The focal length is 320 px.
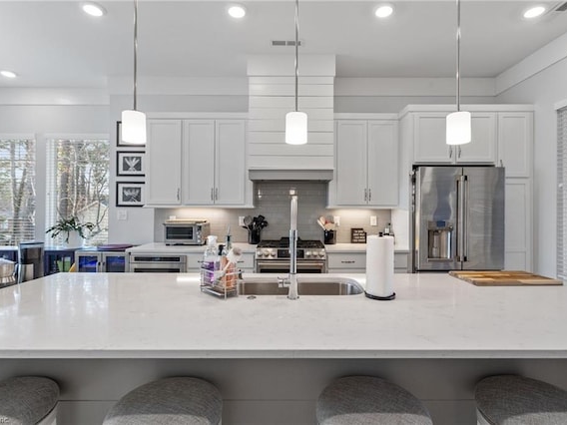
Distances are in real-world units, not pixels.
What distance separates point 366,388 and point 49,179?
15.7 ft

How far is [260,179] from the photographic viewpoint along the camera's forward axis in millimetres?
3514

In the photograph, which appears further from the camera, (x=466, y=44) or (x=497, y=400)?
(x=466, y=44)

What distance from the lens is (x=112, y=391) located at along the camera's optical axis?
1.36m

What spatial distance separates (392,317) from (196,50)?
313 centimetres

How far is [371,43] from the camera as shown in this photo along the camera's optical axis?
9.94 feet

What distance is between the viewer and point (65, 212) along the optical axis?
435 cm

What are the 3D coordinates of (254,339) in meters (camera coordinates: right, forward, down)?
(-0.09, 1.04, 0.41)

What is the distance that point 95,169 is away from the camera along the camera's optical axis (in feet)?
14.3

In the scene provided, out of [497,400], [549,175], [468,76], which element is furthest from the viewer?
[468,76]

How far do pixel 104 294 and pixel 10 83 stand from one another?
419cm

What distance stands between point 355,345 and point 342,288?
95 centimetres

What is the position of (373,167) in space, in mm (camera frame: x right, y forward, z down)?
(1006, 3528, -505)

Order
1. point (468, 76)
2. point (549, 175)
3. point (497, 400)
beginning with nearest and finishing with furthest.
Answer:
point (497, 400) < point (549, 175) < point (468, 76)

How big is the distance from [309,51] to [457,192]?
6.64 feet

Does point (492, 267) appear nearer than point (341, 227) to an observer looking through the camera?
Yes

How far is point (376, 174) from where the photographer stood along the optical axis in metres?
3.53

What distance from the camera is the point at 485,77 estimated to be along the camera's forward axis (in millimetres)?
3740

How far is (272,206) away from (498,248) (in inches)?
95.4

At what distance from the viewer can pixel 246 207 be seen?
11.8ft

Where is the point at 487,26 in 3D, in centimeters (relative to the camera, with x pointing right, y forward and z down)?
(176, 271, -161)

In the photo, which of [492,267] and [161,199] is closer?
[492,267]

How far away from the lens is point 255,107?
3439 millimetres
